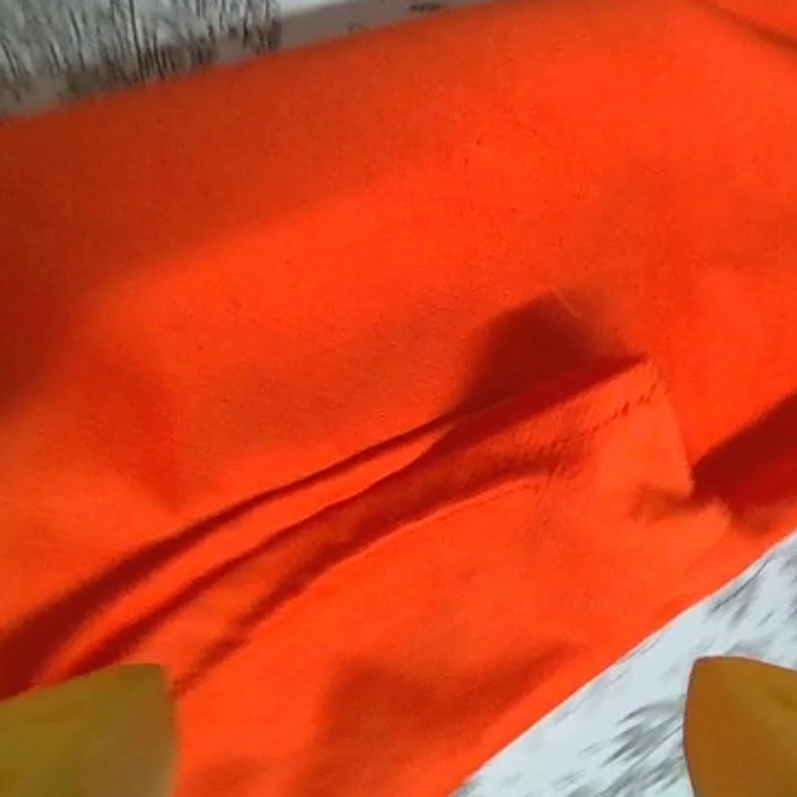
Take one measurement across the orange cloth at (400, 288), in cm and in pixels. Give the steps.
True size ≈ 15.4 cm
Opposite edges: (333, 44), (523, 727)
Size in pixels = √((523 - 333)² + (727 - 44)²) = 709 px
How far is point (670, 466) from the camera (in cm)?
18.9
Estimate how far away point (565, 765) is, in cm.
24.2
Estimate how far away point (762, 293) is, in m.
0.225
